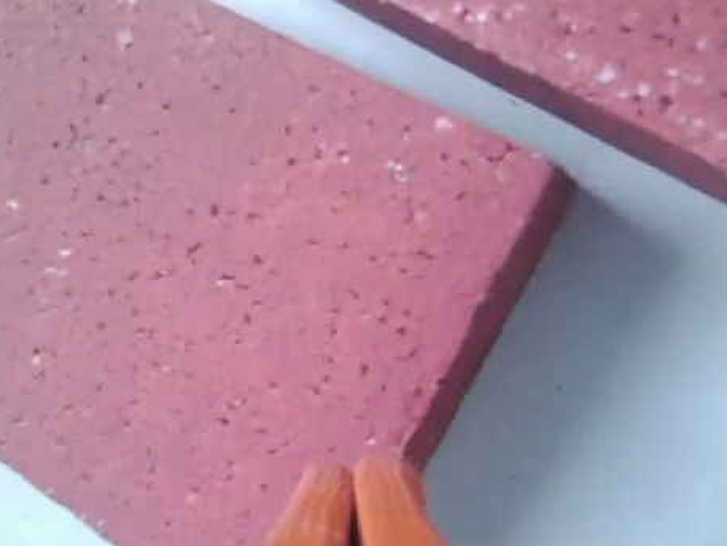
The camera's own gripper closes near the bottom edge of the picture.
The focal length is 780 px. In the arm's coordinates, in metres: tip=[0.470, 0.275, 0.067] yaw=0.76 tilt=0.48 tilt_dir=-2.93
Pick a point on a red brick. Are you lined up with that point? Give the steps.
Red brick: at (191, 263)
Spot straight below the gripper: (486, 407)
Gap right in the picture ≈ -0.051 m
Gap up in the picture ≈ 0.036 m
Picture right, in the arm's axes = (cos(yaw), sin(yaw)) = (cos(0.76), sin(0.76)) = (0.725, 0.689)
Picture up, in the arm's axes = (-sin(yaw), cos(yaw)) = (-0.689, 0.725)
Move = gap right × picture right + gap up × picture up = -0.051 × (0.725, 0.689) + 0.036 × (-0.689, 0.725) = (-0.062, -0.009) m
New position = tip + move = (0.470, 0.275) + (-0.062, -0.009) = (0.408, 0.266) m
Length of the move = √((-0.062)² + (-0.009)²) = 0.063 m
Lined up (within 0.02 m)? 0.063 ≥ 0.02, so no
